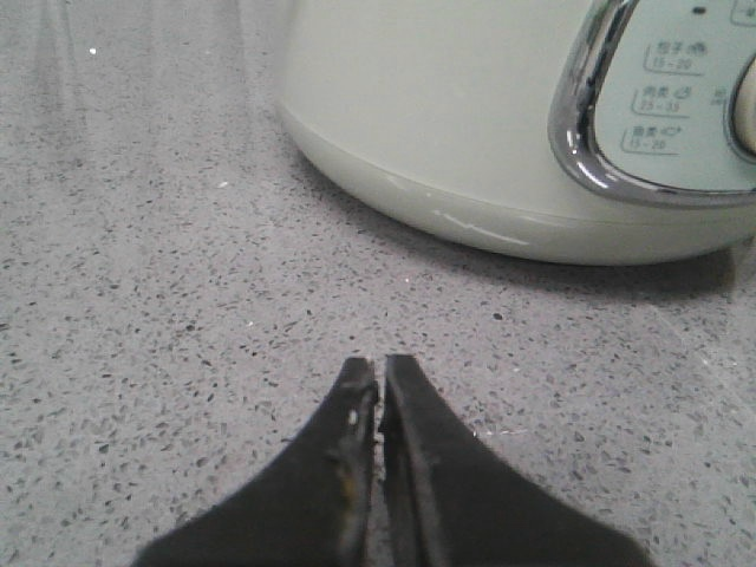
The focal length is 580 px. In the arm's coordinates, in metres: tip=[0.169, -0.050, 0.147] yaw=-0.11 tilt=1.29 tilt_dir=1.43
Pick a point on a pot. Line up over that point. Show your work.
Pot: pixel (437, 108)
Going straight down, the gripper lands at: (353, 533)
Gap right in the image: about 0.016 m
Gap up in the image: about 0.105 m
Image right, in the arm's axes = (cos(yaw), sin(yaw)) = (cos(-0.11), sin(-0.11)) = (0.994, -0.110)
Image up, in the arm's axes = (-sin(yaw), cos(yaw)) = (0.110, 0.994)
Move = gap right * image right + gap up * image up = 0.016 * (0.994, -0.110) + 0.105 * (0.110, 0.994) = (0.027, 0.103) m
Target = tip + move = (0.169, -0.050) + (0.027, 0.103) = (0.196, 0.053) m
Length of the move = sqrt(0.027^2 + 0.103^2) = 0.106 m
Lined up to begin with (within 0.02 m)? 0.106 >= 0.02, so no
